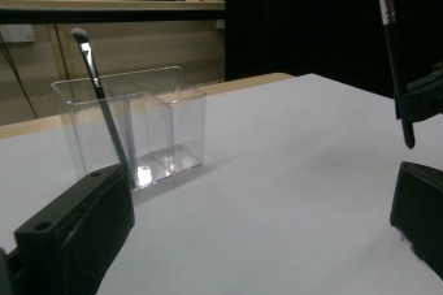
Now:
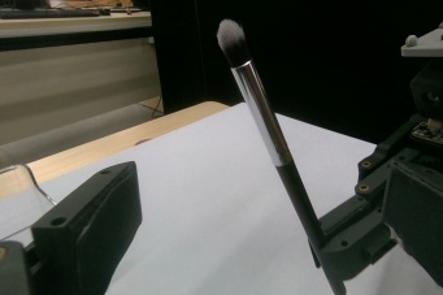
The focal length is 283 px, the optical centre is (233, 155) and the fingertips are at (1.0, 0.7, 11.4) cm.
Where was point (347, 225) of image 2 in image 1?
[423, 86]
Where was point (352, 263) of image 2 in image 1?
[424, 107]
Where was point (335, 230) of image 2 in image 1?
[415, 88]
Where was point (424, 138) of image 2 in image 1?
out of view
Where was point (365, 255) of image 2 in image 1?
[435, 100]
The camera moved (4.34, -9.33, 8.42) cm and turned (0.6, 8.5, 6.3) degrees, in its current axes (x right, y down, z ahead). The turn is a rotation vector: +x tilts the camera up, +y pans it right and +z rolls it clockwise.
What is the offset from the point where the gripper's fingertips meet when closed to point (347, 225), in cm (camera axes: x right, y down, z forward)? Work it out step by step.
In image 1: (423, 86)
Lens distortion: small
Without the rotation = (423, 86) rotated by (-0.6, -8.5, -6.3) degrees = (359, 78)
Parallax in y = 78 - 225 = -147 px
Pixels from centre = 78 - 155 = -77 px
Depth = (focal length × move down - pixels from centre × move ahead) / parallax = (283 × (-9.33) - (-77) × 8.42) / (-147) = (-2640.39 - (-648.34)) / (-147) = -1992.05 / (-147) = 13.6 cm
Right of the camera = (x - centre x) × depth / focal length = (347 - 233) × 13.6 / 283 = 5.5 cm
Down from the camera = (y - centre y) × depth / focal length = (225 - 155) × 13.6 / 283 = 3.4 cm
Offset = (right, down, depth) - fingertips = (5.5, 3.4, 13.6) - (1.0, 0.7, 11.4) = (4.5, 2.7, 2.2) cm
If I closed now, would that point be between the fingertips? no
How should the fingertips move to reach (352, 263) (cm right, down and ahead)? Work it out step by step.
In image 1: (424, 107)
Lens distortion: small
Without the rotation = (424, 107) rotated by (-0.6, -8.5, -6.3) degrees = (362, 97)
Parallax in y = 97 - 263 = -166 px
Pixels from centre = 97 - 155 = -58 px
Depth = (focal length × move down - pixels from centre × move ahead) / parallax = (283 × (-9.33) - (-58) × 8.42) / (-166) = (-2640.39 - (-488.36)) / (-166) = -2152.03 / (-166) = 13.0 cm
Right of the camera = (x - centre x) × depth / focal length = (352 - 233) × 13.0 / 283 = 5.5 cm
Down from the camera = (y - centre y) × depth / focal length = (263 - 155) × 13.0 / 283 = 5.0 cm
Offset = (right, down, depth) - fingertips = (5.5, 5.0, 13.0) - (1.0, 0.7, 11.4) = (4.5, 4.3, 1.6) cm
If I closed now, would that point be between the fingertips? no
